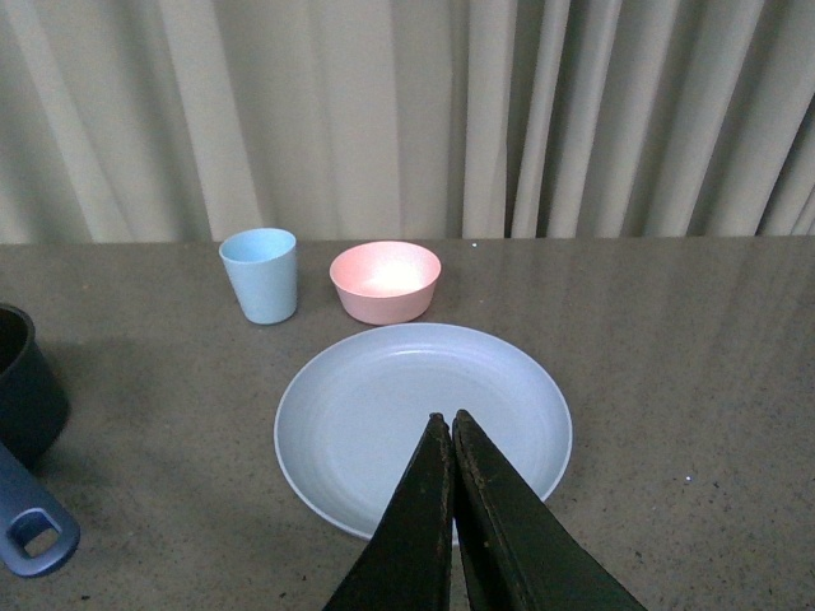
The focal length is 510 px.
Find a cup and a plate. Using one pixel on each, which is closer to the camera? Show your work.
Cup: pixel (252, 279), depth ≈ 49.9 cm
Plate: pixel (354, 410), depth ≈ 41.9 cm
Compare the depths: 41.9 < 49.9
Closer to the camera: plate
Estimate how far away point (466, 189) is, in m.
0.667
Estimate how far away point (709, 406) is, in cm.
43.1
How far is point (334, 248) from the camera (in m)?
0.685
